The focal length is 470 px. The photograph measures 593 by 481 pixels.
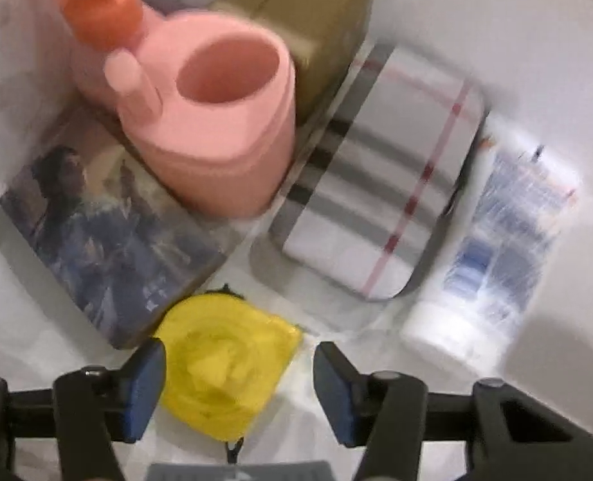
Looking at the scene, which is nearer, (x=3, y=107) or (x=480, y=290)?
(x=3, y=107)

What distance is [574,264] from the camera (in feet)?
0.614

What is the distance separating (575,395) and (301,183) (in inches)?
5.98

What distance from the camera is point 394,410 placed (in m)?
0.082

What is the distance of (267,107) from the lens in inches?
5.11

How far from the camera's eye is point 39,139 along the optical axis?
0.170m

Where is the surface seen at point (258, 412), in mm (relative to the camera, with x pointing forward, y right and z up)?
(179, -14, -67)

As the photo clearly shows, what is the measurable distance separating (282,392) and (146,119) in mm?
114

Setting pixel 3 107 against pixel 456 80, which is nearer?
pixel 3 107

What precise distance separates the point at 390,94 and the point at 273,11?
65 millimetres

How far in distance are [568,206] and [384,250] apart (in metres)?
0.092

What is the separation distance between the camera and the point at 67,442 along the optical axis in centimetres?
6.4

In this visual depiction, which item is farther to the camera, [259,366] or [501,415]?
[259,366]

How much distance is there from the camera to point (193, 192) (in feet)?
0.536

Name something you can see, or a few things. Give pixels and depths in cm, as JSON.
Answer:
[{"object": "plaid case", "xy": [384, 171], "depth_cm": 18.2}, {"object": "pink pump dispenser", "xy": [210, 113], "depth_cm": 13.0}, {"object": "picture-printed box", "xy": [114, 236], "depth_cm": 16.8}, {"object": "white tube", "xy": [499, 243], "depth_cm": 18.8}, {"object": "yellow tape measure", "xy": [222, 371], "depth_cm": 16.9}]

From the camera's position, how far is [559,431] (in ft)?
0.229

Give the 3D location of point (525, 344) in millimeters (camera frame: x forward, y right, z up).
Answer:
(182, 97, -43)

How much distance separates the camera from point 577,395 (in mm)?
178
